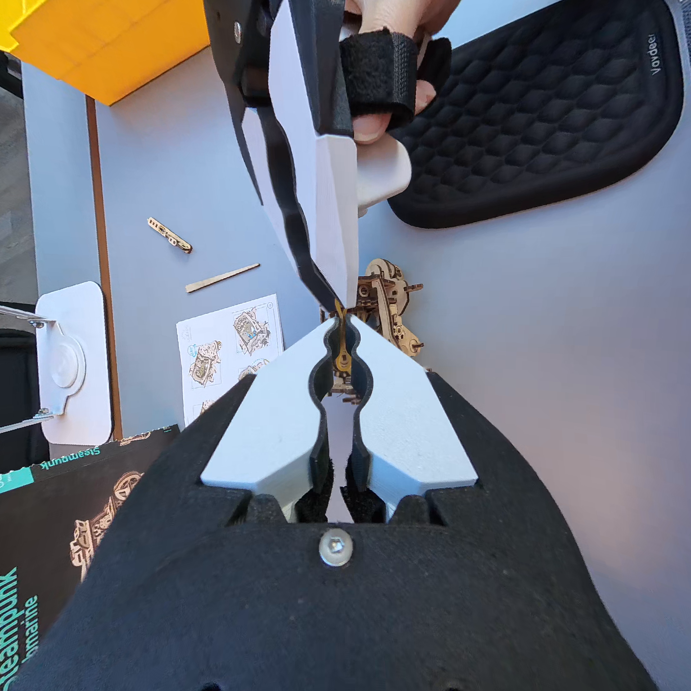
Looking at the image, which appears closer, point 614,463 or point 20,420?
point 614,463

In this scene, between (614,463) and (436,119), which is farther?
(436,119)

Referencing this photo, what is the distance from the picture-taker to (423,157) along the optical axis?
22.4cm

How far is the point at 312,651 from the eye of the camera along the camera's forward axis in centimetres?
4.0

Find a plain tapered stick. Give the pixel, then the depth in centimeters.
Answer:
(222,277), 31.6 centimeters

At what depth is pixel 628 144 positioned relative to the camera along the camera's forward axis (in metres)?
0.177

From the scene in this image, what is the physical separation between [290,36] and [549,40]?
8.19 inches

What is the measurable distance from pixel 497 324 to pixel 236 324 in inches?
9.87

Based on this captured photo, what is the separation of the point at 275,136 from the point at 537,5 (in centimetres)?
24.3

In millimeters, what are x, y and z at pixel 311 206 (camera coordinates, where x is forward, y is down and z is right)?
(113, -54, -13)

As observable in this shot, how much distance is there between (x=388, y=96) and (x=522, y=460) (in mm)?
129

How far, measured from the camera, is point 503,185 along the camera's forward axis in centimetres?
20.2

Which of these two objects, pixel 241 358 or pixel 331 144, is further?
pixel 241 358

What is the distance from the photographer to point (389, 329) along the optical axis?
18.4 centimetres

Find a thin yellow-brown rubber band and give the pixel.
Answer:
[342, 355]

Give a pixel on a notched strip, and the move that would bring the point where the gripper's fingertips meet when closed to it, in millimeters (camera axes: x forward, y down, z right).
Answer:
(170, 235), offset (184, -113, -203)

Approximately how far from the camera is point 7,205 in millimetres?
2046

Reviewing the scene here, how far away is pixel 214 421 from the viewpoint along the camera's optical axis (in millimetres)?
79

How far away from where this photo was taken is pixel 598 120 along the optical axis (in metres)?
0.183

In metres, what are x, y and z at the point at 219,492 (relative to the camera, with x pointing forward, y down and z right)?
(0.063, 0.032, -0.027)
